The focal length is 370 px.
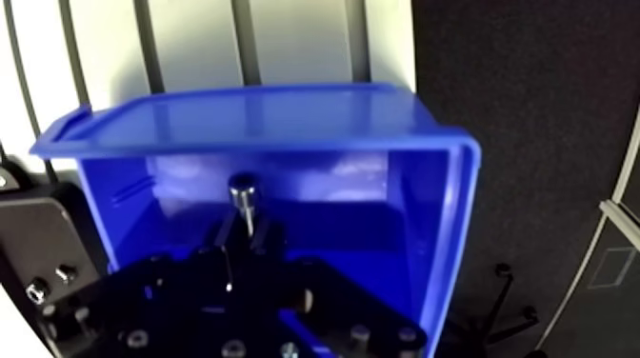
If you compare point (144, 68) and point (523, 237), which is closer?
point (144, 68)

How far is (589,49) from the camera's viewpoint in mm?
929

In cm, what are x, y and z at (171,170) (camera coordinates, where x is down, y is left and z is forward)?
(-1.0, 7.7, 18.6)

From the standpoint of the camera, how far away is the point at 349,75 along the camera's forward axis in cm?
15.9

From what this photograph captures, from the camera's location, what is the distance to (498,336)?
145.3 centimetres

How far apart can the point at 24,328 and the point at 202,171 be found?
12.90 inches

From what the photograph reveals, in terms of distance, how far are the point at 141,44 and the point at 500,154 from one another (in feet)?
4.00

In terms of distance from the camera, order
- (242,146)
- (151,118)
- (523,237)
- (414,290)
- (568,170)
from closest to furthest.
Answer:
(242,146), (151,118), (414,290), (568,170), (523,237)

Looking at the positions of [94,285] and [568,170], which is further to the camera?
[568,170]

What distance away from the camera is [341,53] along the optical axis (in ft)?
0.51

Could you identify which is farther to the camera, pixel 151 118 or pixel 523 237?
pixel 523 237

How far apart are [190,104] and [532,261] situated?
161.9 cm

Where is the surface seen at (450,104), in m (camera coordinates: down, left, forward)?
(-0.264, -0.416, 1.063)

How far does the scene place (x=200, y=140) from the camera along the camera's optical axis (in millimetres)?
103

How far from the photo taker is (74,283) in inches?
9.29

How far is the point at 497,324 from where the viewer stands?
5.127ft

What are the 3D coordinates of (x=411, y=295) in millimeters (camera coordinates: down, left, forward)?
(49, -44, 160)

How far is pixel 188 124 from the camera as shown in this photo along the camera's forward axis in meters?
0.12

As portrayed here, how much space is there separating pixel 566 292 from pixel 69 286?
6.410 ft

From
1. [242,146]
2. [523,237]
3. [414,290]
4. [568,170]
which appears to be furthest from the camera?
[523,237]

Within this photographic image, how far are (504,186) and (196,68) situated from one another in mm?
1277

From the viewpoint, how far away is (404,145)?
3.83 inches

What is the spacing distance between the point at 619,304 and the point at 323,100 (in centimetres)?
236.3
